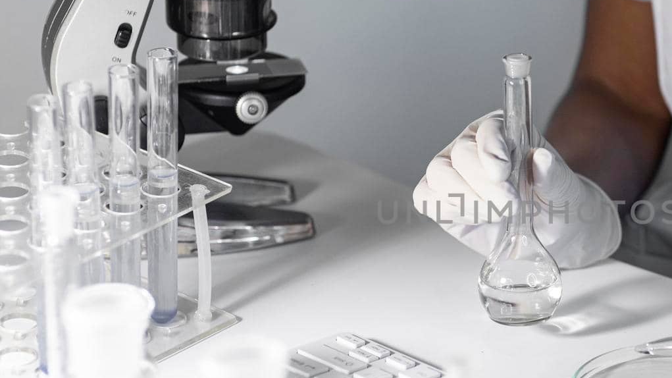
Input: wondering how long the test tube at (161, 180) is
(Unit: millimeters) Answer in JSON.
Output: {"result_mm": 134}
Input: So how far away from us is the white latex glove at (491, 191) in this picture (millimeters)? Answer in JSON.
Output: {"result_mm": 959}
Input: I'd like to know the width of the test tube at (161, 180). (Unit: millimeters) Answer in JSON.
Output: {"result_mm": 15}
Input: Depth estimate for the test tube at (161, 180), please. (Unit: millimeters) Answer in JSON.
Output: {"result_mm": 883}
